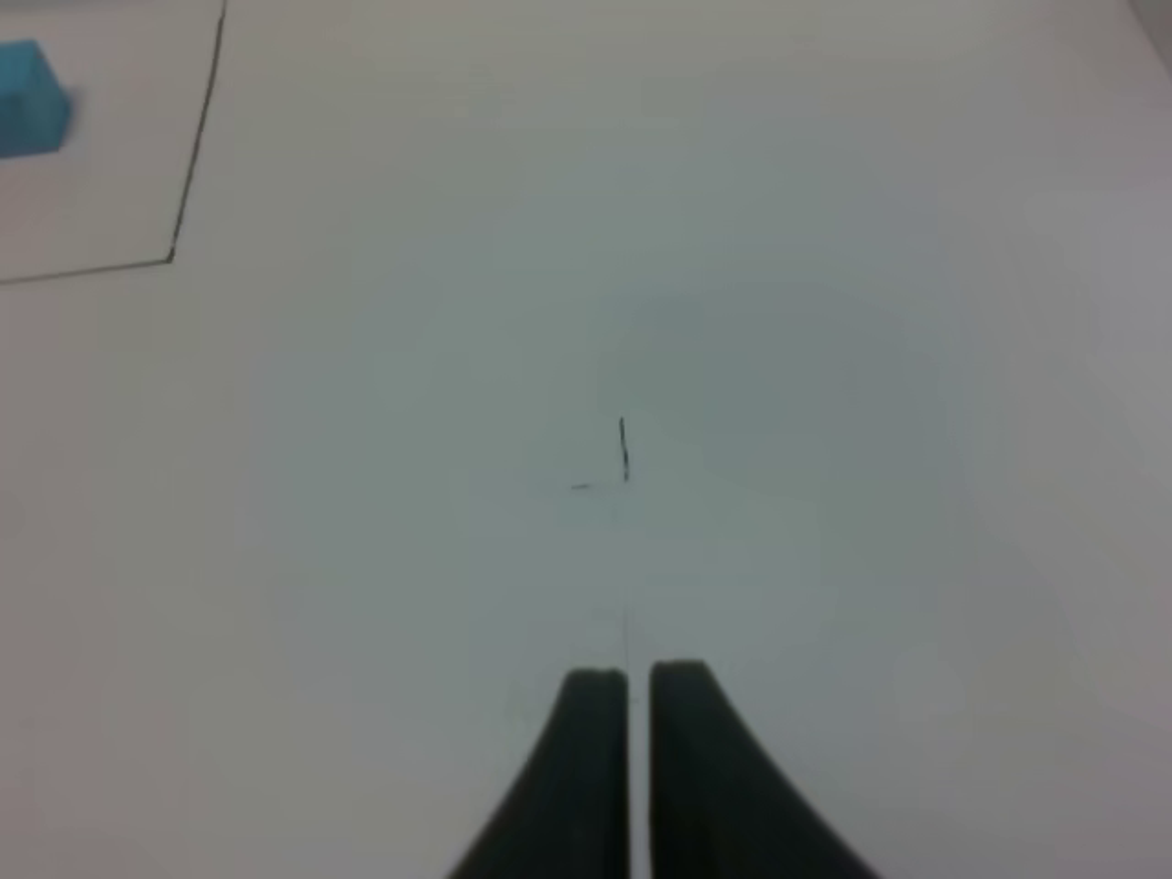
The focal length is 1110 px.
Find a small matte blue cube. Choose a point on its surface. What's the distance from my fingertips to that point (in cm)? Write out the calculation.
Where the fingertips would meet: at (612, 719), depth ≈ 12.0 cm
Small matte blue cube: at (33, 105), depth ≈ 55.5 cm
Forward = object depth - fingertip depth = 55.5 - 12.0 = 43.5 cm
Right of the fingertips ≈ -27.6 cm
Down from the fingertips ≈ -19.6 cm
Total distance = √(forward² + right² + down²) = √(43.5² + (-27.6)² + (-19.6)²) = 55.1 cm
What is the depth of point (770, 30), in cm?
60.1
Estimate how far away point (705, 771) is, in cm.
9.2
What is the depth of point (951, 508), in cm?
42.2
